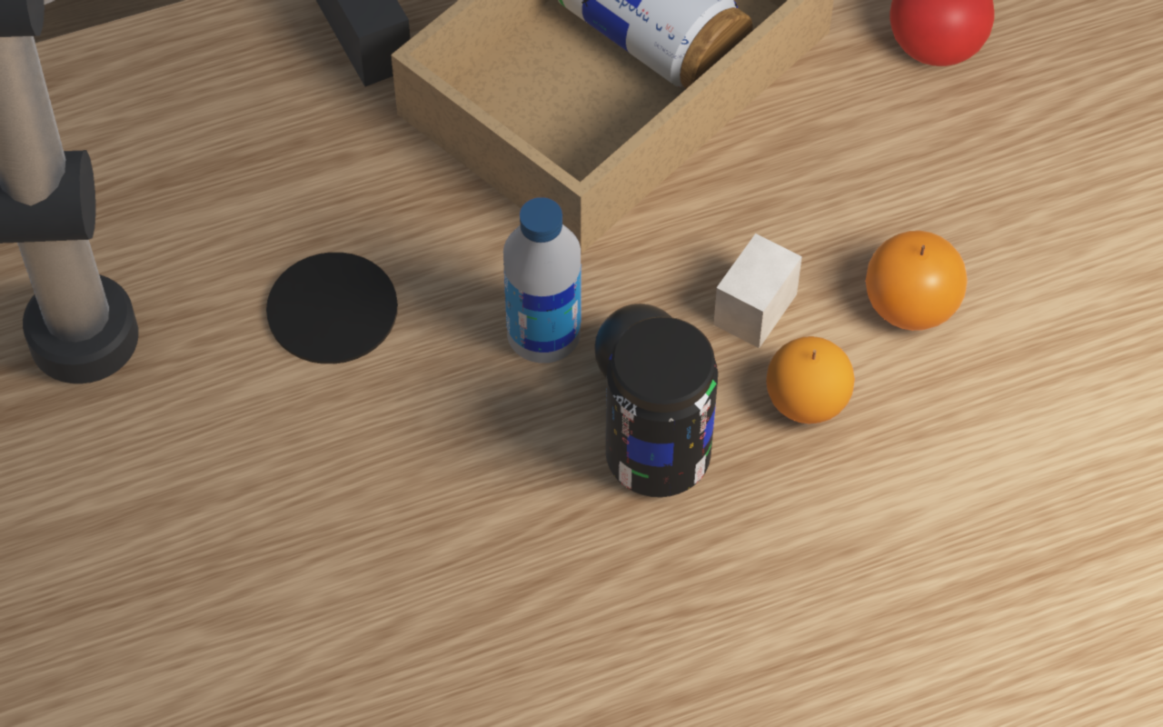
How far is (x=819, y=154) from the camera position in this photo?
1.931 metres

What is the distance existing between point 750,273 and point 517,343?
181 millimetres

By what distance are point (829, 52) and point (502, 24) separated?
26.6 cm

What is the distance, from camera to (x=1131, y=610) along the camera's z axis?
171.9 cm

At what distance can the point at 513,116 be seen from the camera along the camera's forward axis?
1947mm

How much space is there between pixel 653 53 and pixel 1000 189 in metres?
0.293

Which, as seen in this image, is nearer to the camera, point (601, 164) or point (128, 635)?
point (128, 635)

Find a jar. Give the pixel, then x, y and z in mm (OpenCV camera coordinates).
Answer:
(661, 406), at (54, 29, 1658)

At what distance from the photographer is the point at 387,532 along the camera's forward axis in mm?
1751

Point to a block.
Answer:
[757,290]

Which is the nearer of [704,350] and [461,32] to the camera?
[704,350]

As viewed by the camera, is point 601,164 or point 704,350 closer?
point 704,350

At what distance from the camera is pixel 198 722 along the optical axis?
5.491 ft

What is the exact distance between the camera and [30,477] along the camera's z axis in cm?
177.6

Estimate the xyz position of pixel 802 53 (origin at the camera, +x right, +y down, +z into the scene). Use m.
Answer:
(0.180, -0.252, 1.979)

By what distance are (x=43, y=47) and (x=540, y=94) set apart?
1.342 ft

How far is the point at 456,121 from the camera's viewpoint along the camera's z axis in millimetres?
1883

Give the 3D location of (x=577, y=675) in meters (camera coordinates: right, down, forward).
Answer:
(-0.003, 0.217, 1.692)

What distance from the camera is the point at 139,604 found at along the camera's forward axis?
67.76 inches
